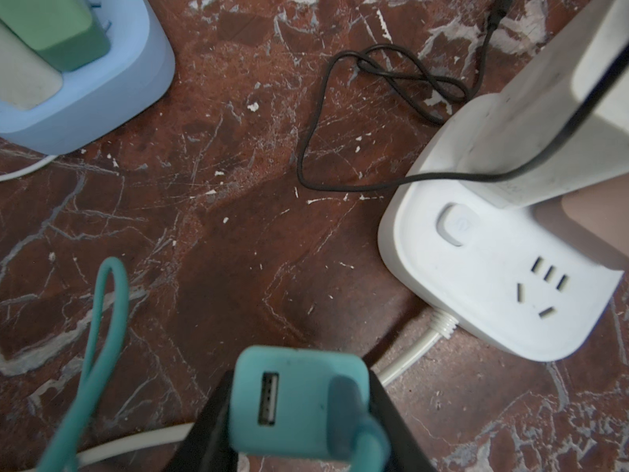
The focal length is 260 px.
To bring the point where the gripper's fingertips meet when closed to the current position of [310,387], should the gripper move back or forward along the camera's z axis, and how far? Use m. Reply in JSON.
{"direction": "back", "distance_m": 0.018}

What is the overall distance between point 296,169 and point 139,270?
10.2 cm

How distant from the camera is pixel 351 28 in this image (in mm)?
163

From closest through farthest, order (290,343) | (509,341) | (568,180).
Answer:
(568,180) < (509,341) < (290,343)

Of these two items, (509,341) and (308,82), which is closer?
(509,341)

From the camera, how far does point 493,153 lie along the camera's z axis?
0.102 metres

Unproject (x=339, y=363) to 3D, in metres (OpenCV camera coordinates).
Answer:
(0.007, 0.035, 0.079)

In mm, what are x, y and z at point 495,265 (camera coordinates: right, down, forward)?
(80, 12, 121)

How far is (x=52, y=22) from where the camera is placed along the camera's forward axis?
3.80 inches

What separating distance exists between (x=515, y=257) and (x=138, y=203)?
7.59 inches

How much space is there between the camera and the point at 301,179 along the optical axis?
14.9 cm

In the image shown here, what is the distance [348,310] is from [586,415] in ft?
0.439

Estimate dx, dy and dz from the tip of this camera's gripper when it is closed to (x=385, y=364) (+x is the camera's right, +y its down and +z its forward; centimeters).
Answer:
(4.3, 1.4, 5.0)

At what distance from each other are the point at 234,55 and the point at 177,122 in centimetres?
5.1

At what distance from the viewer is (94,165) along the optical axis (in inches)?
5.78

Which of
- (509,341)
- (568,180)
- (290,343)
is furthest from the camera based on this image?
(290,343)

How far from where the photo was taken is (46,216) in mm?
143

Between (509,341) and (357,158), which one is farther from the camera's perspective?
(357,158)

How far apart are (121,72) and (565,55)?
0.561ft

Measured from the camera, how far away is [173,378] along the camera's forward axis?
0.138 m

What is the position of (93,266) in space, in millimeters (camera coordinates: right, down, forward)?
(-123, 16, 141)

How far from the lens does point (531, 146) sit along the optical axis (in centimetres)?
8.7

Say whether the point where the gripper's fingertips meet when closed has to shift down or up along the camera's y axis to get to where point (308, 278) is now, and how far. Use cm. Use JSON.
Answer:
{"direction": "up", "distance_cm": 2.9}

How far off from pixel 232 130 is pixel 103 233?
0.299 ft

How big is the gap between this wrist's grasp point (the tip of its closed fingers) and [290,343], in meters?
0.049

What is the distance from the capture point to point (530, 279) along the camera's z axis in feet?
0.398
